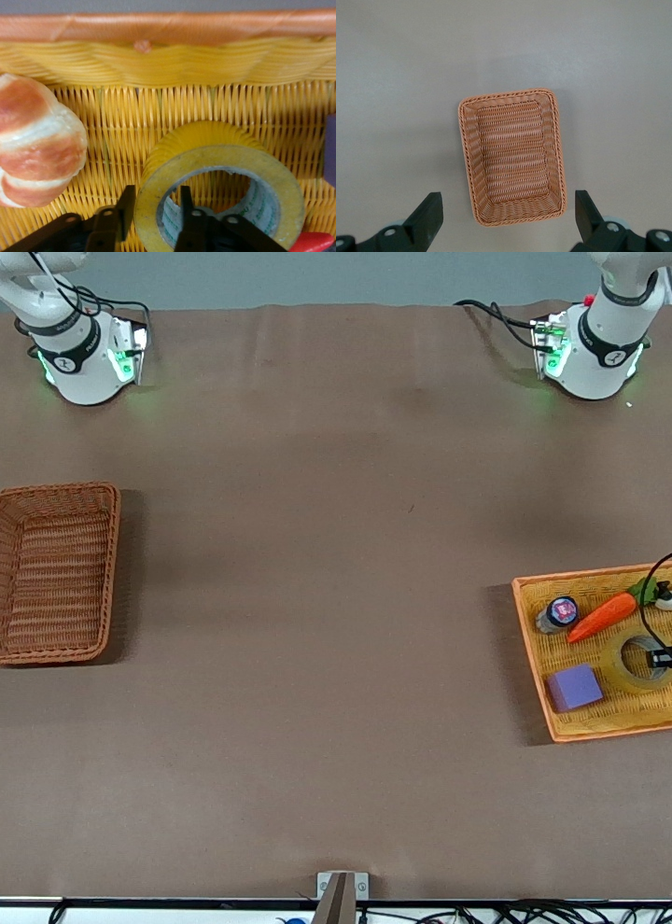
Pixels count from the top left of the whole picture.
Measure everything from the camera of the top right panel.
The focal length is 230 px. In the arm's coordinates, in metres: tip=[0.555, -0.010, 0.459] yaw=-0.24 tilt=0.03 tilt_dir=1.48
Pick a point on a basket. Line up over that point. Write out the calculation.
Basket: at (467, 158)
Where the gripper would land: (519, 120)
Offset right in the image ≈ -0.131 m
Offset up in the image ≈ -0.088 m
Image right, in the arm's axes = (cos(yaw), sin(yaw)) = (cos(-0.24), sin(-0.24)) = (0.971, -0.238)
Image up, in the arm's axes = (-sin(yaw), cos(yaw)) = (0.238, 0.971)
Move = offset right × image right + offset up × image up = -0.131 × (0.971, -0.238) + (-0.088) × (0.238, 0.971) = (-0.148, -0.054) m
Goal = tip + move = (0.555, -0.010) + (-0.148, -0.054) = (0.407, -0.064) m
Length of the move = √((-0.148)² + (-0.054)²) = 0.158 m
Lined up already (within 0.02 m)? 0.158 ≥ 0.02, so no
